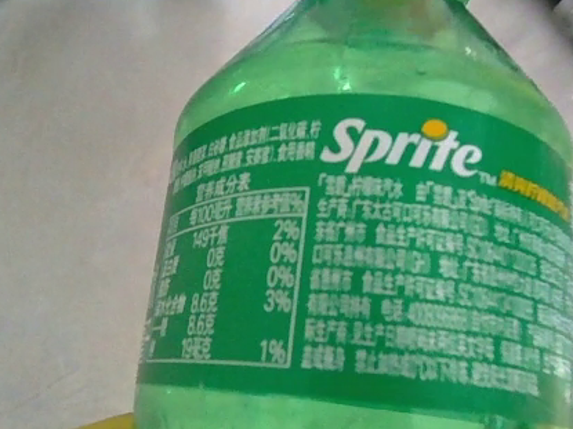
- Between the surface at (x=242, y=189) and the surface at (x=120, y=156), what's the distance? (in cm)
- Around 17.5 cm.
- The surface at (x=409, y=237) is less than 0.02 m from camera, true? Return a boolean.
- False
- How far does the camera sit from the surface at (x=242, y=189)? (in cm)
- That's 6.3 cm.
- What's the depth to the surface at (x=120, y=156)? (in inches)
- It's about 8.8 in away.
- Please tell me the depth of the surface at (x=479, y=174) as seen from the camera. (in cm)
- About 6.0 cm.
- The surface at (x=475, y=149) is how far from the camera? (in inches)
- 2.4 in or so.
